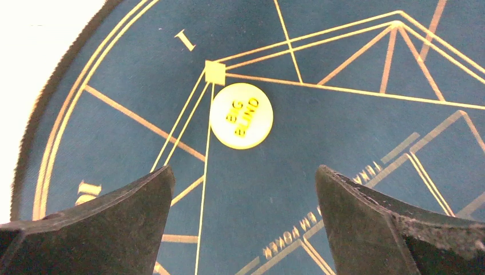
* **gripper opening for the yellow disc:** 5.1 cm
